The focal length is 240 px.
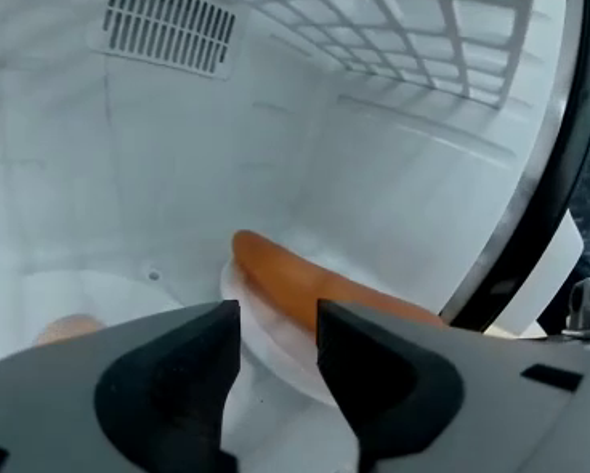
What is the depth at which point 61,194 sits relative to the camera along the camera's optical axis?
0.119 metres

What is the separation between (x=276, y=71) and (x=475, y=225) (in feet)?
0.731

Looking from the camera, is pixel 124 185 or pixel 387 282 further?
pixel 387 282

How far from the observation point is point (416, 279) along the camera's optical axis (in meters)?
0.230

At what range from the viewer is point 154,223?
0.606 ft

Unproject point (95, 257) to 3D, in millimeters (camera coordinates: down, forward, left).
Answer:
(23, 157, 153)

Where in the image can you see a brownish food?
(68,329)

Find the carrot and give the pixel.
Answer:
(315,278)

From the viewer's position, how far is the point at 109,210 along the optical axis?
15.1cm

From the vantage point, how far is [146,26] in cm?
9.7

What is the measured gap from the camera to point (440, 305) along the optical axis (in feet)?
0.729

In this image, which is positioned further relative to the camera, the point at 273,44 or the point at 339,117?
the point at 339,117

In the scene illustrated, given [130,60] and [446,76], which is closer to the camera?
[130,60]

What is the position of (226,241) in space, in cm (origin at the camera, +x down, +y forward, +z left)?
(0.7, 25.5, 7.2)

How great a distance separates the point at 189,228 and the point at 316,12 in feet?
0.660

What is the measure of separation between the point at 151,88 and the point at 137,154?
48 mm

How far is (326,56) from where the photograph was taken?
204 millimetres

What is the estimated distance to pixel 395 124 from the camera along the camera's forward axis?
0.202 m

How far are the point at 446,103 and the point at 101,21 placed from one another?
26.1 centimetres
